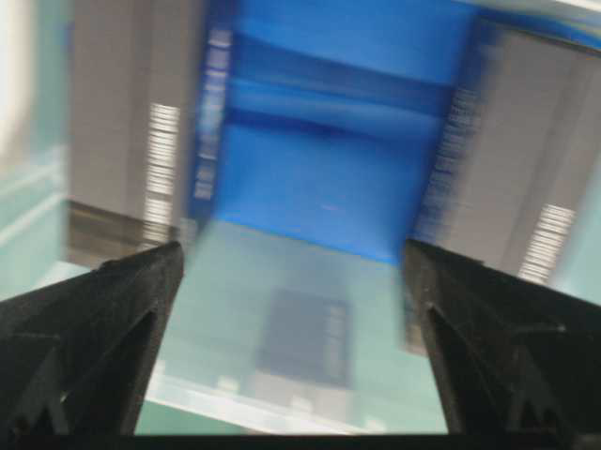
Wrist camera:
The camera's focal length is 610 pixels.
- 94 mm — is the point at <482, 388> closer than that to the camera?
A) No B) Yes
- A) No
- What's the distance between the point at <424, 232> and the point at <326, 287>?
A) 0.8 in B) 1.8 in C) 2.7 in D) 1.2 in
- C) 2.7 in
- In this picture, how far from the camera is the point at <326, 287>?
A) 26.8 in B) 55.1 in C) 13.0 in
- C) 13.0 in
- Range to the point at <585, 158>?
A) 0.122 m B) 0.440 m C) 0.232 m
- C) 0.232 m
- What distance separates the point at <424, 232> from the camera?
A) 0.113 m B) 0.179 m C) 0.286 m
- C) 0.286 m
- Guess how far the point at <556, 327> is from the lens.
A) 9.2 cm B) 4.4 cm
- A) 9.2 cm
